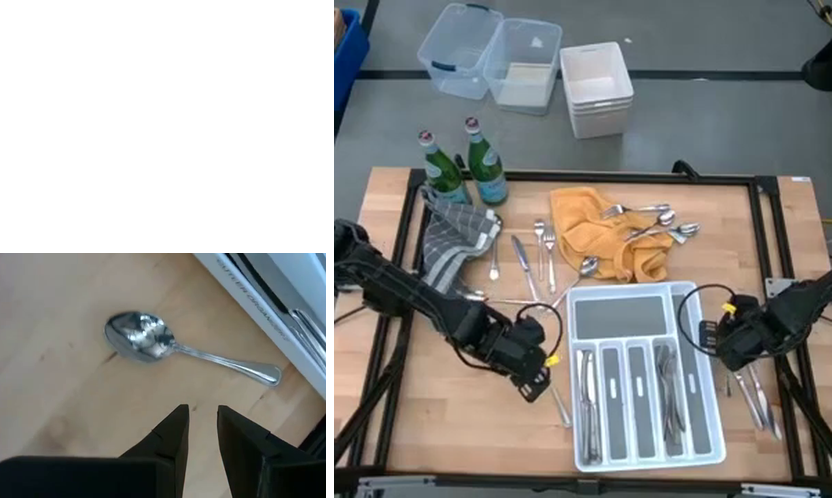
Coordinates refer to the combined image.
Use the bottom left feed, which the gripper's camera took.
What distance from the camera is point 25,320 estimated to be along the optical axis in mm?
162

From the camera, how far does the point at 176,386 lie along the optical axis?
197 mm

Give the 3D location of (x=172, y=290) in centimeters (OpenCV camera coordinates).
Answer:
(0.8, -7.0, 18.1)

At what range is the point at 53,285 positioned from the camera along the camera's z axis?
0.162 meters

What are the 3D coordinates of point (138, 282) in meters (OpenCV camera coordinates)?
(-0.019, -0.073, 0.174)

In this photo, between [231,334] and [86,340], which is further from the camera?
[231,334]

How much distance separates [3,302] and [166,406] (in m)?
0.143

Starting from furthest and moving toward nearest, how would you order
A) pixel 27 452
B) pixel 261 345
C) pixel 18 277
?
pixel 261 345
pixel 27 452
pixel 18 277

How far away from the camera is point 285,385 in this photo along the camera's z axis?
0.227 m

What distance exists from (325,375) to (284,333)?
5.6 centimetres

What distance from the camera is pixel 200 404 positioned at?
0.206 metres

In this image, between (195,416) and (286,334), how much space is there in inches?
4.10

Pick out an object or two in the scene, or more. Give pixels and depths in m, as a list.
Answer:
- white tray [283,303]: 0.195 m
- spoon [161,342]: 0.173 m

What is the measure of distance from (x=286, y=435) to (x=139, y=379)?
17.9cm

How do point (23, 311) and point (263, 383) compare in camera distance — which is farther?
point (263, 383)

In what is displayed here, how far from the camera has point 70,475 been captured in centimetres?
3.6

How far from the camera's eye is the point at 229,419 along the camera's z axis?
8.4cm

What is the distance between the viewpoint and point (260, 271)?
0.184 meters
